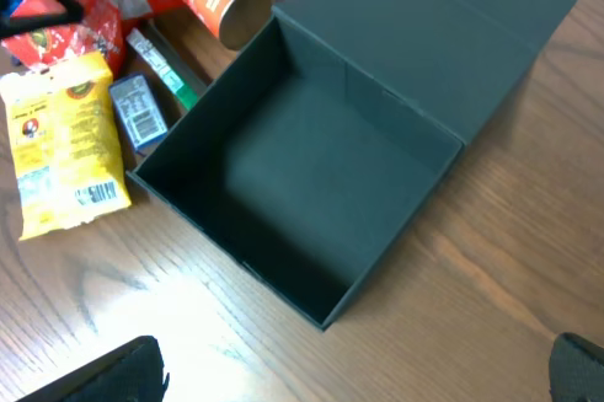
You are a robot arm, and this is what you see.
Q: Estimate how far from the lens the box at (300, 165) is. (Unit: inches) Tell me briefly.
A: 15.4 inches from the camera.
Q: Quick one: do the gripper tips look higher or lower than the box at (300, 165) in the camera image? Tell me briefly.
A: The gripper tips are lower in the camera image.
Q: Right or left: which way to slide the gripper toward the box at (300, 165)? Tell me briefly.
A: Left, I think.
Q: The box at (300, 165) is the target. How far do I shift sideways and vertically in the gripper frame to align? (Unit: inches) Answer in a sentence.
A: It's 2.0 inches left and 1.7 inches down.
